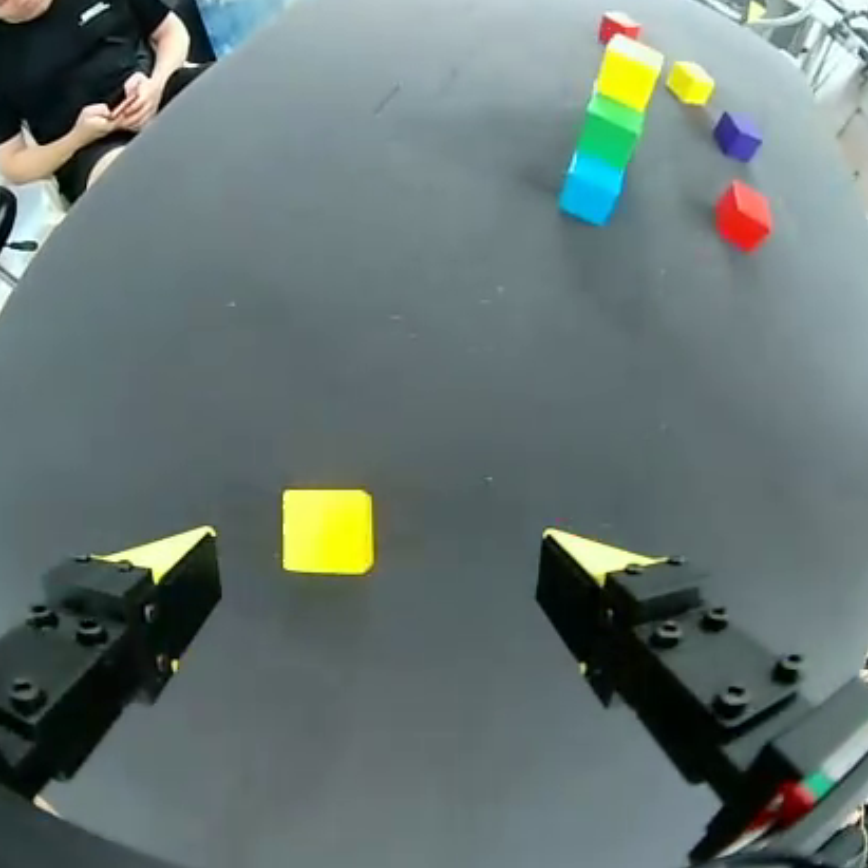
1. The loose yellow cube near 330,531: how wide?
0.033 metres, roughly.
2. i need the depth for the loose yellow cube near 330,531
The camera is 0.153 metres from the loose yellow cube near 330,531.
